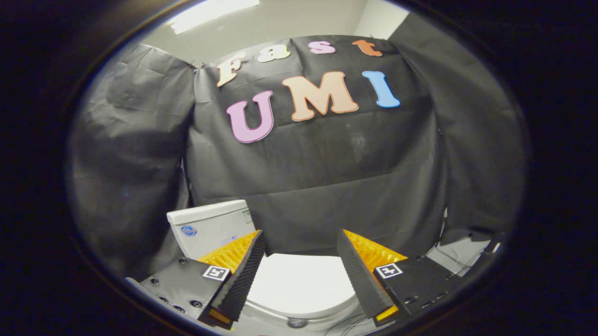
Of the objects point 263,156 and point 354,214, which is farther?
point 263,156

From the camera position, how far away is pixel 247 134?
79.7cm

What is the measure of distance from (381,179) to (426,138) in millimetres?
388

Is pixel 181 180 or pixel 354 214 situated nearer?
pixel 354 214

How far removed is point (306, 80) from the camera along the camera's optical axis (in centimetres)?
69.6

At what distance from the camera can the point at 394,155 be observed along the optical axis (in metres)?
0.645

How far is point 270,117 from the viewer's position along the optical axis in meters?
0.756

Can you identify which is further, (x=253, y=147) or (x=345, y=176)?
(x=253, y=147)

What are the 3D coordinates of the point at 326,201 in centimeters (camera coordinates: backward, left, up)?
(-68.4, -12.6, -17.7)

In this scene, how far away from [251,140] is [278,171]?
0.248 m

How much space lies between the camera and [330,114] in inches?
27.23

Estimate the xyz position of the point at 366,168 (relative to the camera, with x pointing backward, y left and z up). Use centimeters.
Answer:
(-66.5, -31.1, -0.2)

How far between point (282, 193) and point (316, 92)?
603 mm

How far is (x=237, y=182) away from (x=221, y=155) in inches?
8.70

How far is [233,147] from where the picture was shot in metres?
0.817

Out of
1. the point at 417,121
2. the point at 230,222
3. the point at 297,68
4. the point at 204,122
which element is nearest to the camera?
the point at 230,222

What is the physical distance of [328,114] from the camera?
2.273 feet

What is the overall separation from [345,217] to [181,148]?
106.6 cm

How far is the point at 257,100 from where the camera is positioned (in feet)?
2.505

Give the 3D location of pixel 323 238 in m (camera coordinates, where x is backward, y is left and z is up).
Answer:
(-0.667, -0.118, -0.389)

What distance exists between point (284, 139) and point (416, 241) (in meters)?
0.968

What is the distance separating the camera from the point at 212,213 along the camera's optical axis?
410 millimetres

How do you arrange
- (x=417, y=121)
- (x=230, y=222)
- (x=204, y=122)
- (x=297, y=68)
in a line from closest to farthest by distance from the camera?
(x=230, y=222), (x=417, y=121), (x=297, y=68), (x=204, y=122)
